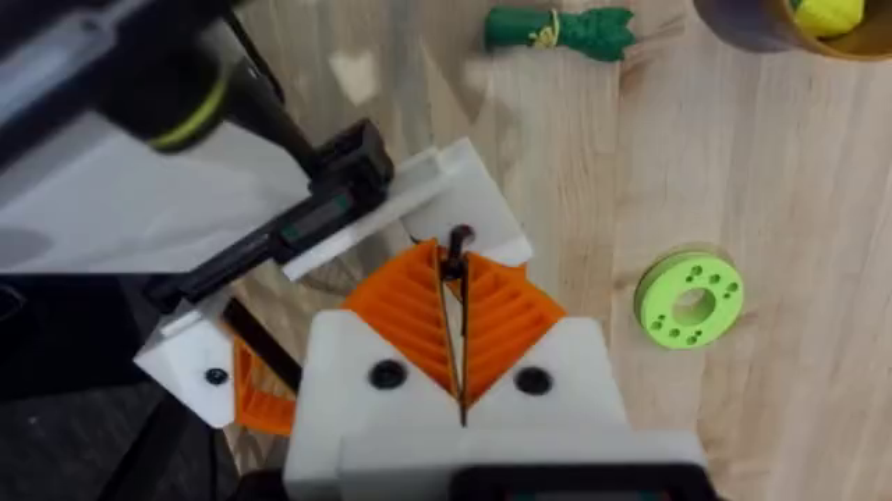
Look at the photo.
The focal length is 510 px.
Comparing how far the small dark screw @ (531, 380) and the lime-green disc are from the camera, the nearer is the small dark screw.
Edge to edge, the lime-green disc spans 86mm.
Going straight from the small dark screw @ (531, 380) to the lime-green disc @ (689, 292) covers 354mm.
